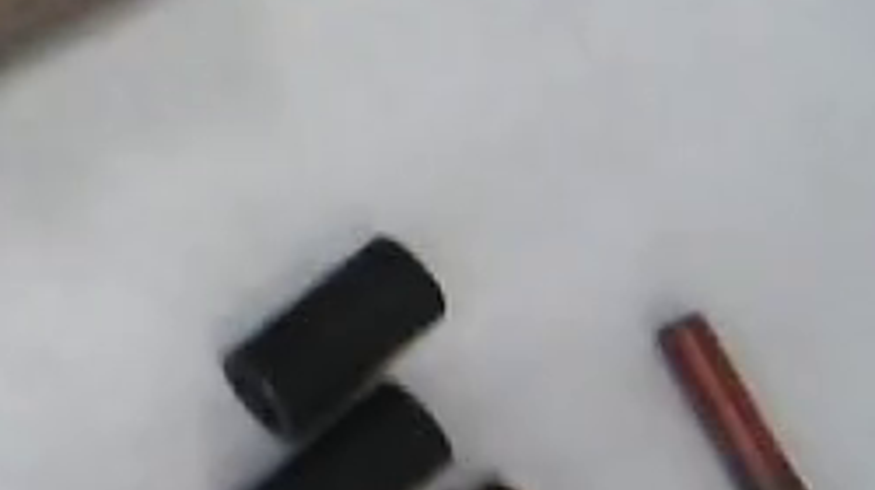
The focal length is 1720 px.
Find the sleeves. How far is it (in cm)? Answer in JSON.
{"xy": [337, 334], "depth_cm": 27.6}
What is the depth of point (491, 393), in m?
0.298
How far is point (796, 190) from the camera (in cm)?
31.7
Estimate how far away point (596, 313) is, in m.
0.305
